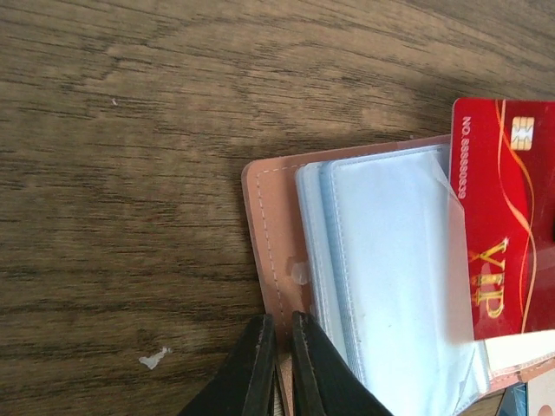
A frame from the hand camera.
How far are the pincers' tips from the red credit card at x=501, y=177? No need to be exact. 9 cm
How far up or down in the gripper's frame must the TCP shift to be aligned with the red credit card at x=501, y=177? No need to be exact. 3 cm up
